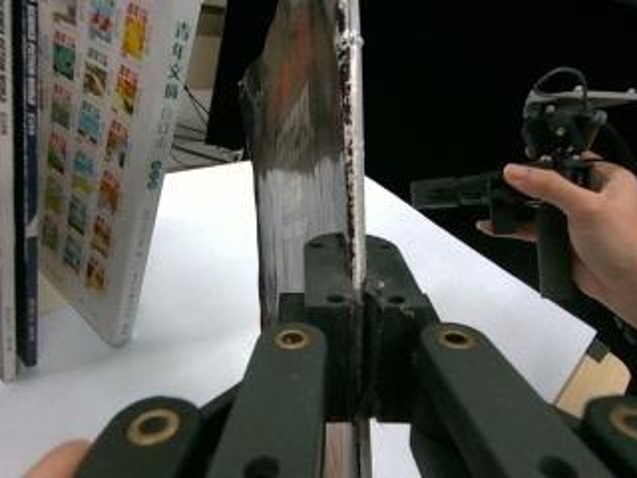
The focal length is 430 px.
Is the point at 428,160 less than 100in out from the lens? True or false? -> True.
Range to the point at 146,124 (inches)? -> 10.2in from the camera.
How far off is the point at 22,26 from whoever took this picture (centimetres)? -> Close to 19.4cm.
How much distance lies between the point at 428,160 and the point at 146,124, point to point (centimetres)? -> Estimated: 114.3cm.
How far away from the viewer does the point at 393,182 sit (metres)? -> It's 1.398m away.
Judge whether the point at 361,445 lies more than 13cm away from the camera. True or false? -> False.
